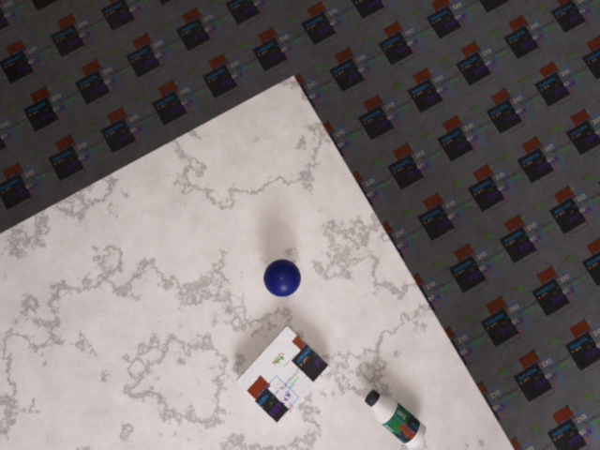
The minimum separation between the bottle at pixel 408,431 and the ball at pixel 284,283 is 24.6 centimeters.
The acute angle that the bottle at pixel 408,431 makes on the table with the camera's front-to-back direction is 49°.
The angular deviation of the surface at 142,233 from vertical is 90°.
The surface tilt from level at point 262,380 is 0°.
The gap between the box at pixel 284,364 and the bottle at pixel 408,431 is 9.4 centimeters.
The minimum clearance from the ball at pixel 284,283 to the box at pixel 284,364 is 5.6 centimeters.
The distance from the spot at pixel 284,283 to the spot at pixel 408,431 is 36.2 centimeters.
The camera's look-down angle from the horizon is 84°.
